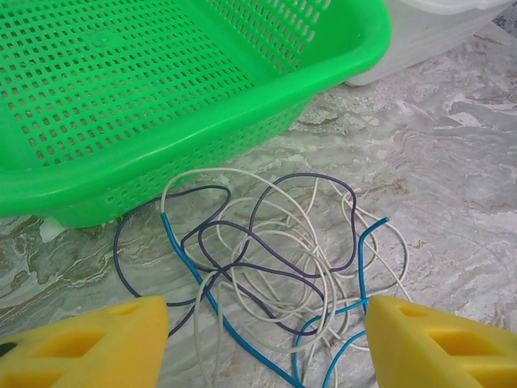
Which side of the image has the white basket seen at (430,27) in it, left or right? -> Right
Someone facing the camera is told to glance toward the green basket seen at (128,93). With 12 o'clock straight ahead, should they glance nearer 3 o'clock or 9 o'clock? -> 3 o'clock
